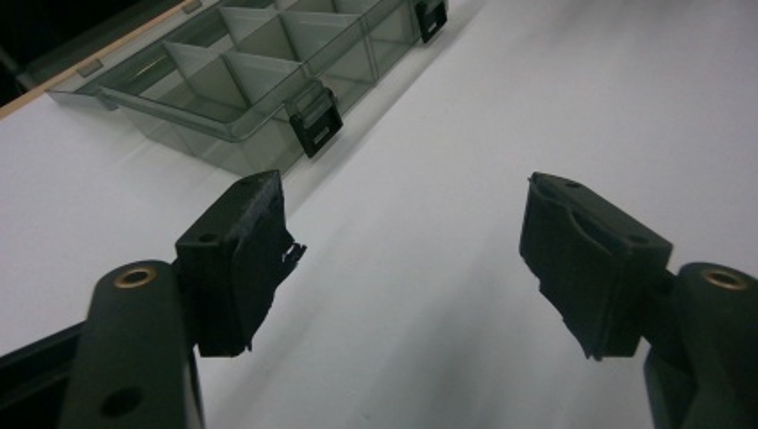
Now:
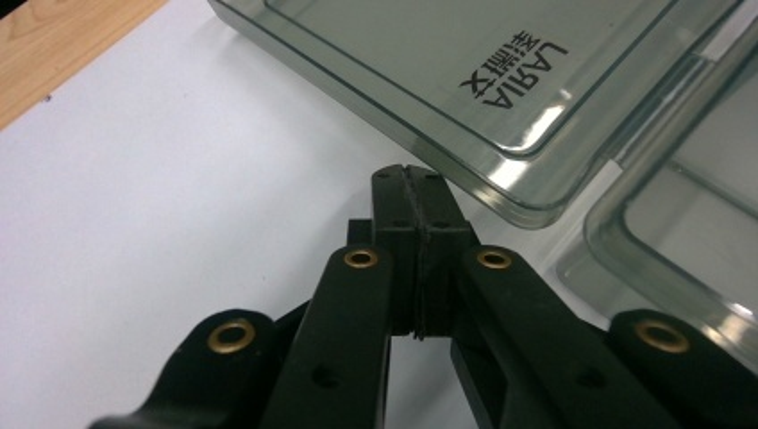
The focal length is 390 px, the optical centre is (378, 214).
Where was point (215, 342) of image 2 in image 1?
on the gripper
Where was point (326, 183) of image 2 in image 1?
[77, 137]
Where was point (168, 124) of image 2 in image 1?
[18, 136]
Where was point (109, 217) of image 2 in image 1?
out of view
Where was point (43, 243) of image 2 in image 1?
out of view
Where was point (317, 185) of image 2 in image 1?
[73, 138]
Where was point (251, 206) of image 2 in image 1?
[43, 151]
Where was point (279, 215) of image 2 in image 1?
[54, 150]
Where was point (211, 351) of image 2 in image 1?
on the gripper
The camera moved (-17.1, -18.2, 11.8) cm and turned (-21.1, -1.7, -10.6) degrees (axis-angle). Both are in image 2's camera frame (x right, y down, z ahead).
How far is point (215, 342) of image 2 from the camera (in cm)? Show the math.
Match in image 1: it moves with the camera, so can't triangulate
Estimated depth: about 6.0 cm
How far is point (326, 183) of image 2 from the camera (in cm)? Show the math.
Match in image 1: (77, 137)
Lens distortion: small
Corrected for the turn = (77, 137) rotated by (21.1, 1.7, 10.6) degrees = (77, -95)
Parallax in y = -95 - 183 = -278 px
Pixels from centre = -95 - 214 = -309 px
Depth = (focal length * move down - pixels from centre * move ahead) / parallax = (390 * (-18.2) - (-309) * 11.8) / (-278) = (-7098 - (-3646.2)) / (-278) = -3451.8 / (-278) = 12.4 cm
